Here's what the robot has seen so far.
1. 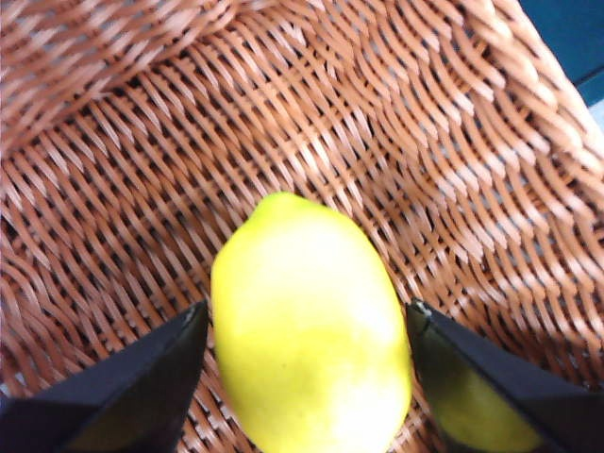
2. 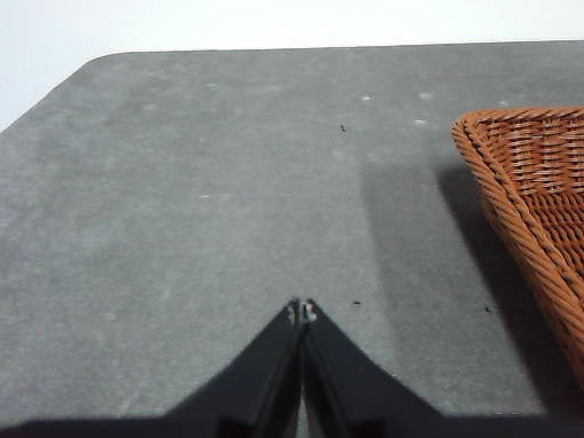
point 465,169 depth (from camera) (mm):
426
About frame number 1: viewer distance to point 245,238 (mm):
118
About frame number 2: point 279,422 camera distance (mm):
93
